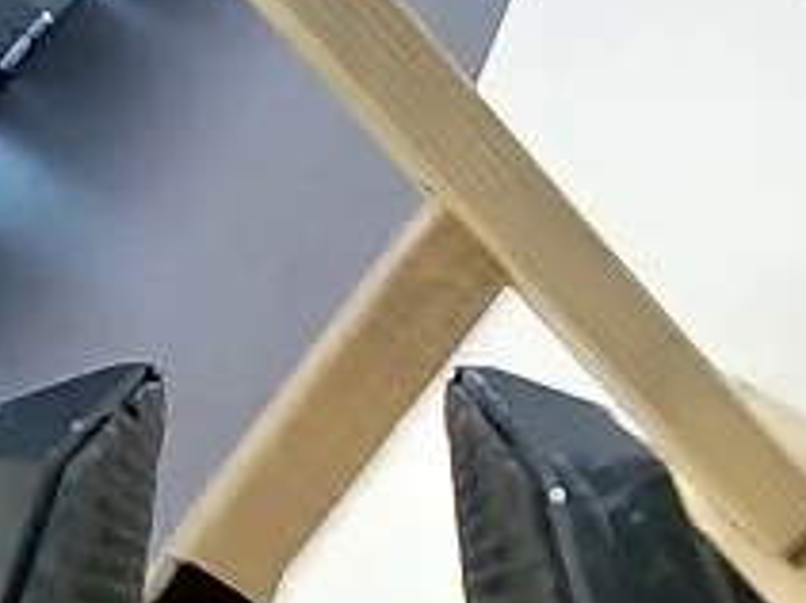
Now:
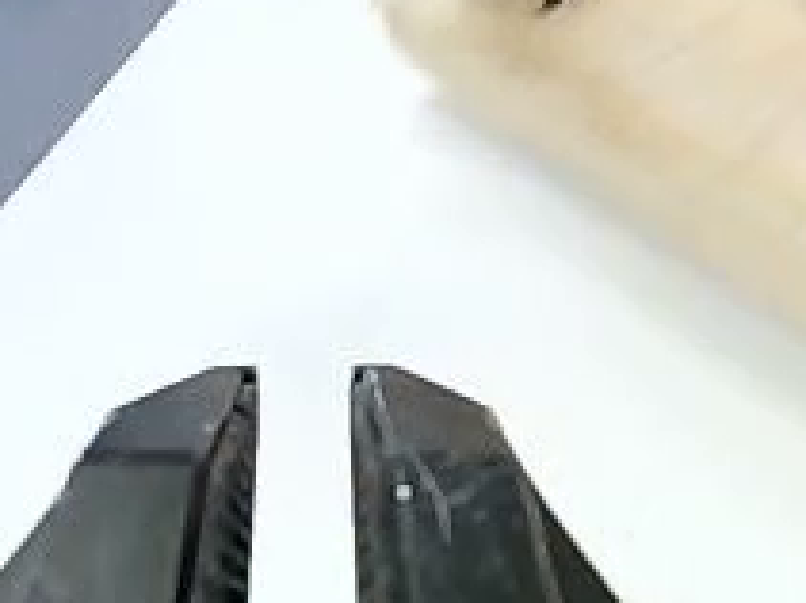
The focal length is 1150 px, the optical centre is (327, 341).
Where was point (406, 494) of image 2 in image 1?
on the gripper
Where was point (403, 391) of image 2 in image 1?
on the gripper
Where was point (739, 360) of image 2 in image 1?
out of view
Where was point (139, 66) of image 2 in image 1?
out of view
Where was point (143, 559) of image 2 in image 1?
on the gripper
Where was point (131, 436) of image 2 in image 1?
on the gripper
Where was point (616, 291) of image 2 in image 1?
out of view
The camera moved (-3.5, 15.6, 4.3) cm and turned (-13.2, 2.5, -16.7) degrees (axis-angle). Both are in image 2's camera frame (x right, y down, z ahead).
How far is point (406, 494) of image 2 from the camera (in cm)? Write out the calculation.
In image 1: it moves with the camera, so can't triangulate
Depth: about 7.3 cm
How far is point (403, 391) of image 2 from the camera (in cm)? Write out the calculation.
In image 1: it moves with the camera, so can't triangulate
Depth: about 8.6 cm
